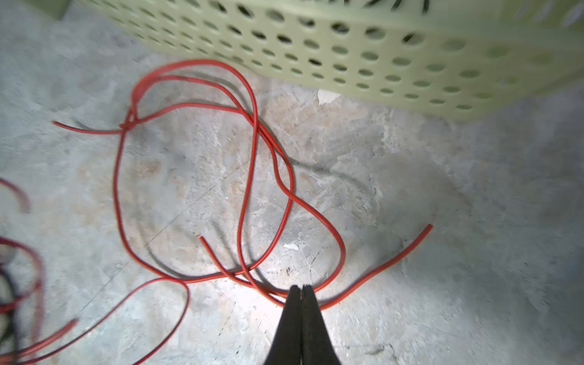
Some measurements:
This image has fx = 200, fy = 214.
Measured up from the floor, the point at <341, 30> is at 0.06 m.
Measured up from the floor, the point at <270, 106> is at 0.00 m.
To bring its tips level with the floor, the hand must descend 0.06 m.
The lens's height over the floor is 0.16 m.
